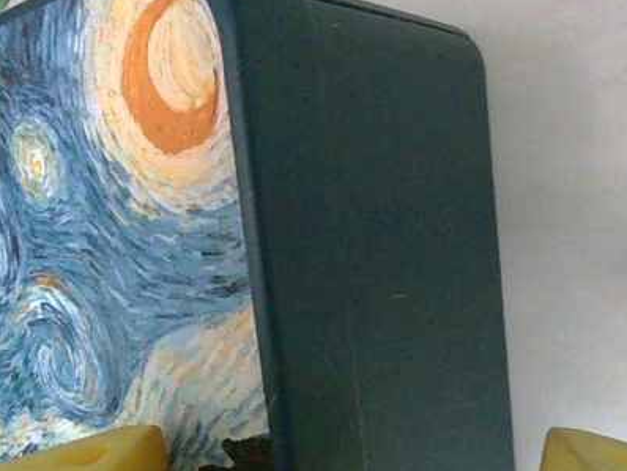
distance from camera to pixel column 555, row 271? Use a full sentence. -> From the look of it, pixel column 555, row 271 is 12.5 centimeters from the camera.
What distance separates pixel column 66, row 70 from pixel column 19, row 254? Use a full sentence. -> A straight line from pixel column 66, row 70 to pixel column 19, row 254 would be 3.9 centimeters long.
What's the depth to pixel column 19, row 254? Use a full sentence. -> The distance between the lens and pixel column 19, row 254 is 11.4 centimeters.
